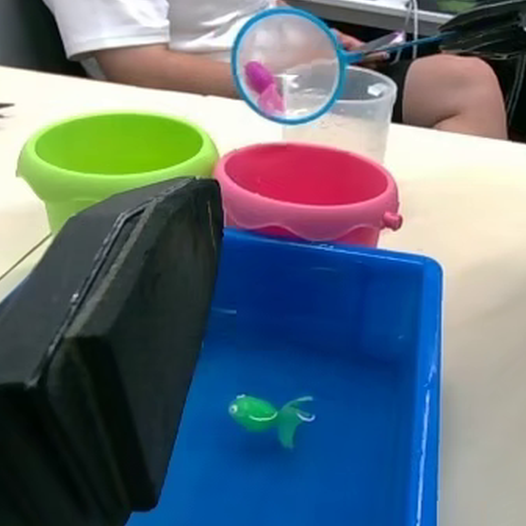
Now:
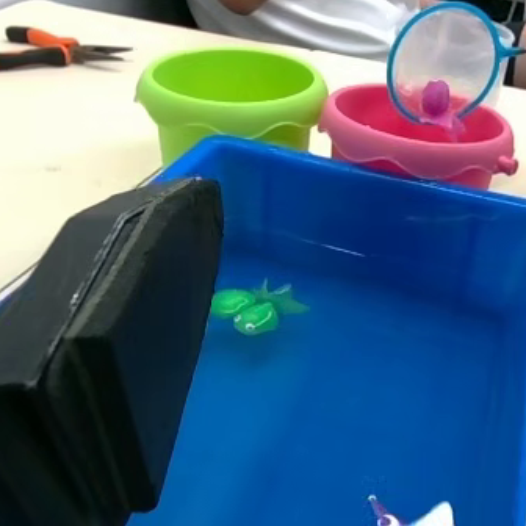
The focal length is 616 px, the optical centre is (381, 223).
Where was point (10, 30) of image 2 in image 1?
out of view
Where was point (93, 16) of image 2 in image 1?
out of view
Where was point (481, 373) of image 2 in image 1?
[379, 421]
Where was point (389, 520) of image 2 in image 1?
out of view
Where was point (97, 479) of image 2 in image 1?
on the gripper
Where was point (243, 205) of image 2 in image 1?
hidden
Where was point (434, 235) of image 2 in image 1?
[327, 293]
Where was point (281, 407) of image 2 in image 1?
[185, 480]
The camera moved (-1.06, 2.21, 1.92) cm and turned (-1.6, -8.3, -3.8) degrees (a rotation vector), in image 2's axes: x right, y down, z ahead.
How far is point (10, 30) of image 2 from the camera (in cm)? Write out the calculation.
In image 1: out of view, so can't triangulate
Depth by eye: about 63.2 cm
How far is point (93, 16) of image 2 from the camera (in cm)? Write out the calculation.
In image 1: out of view, so can't triangulate
Depth by eye: about 72.9 cm
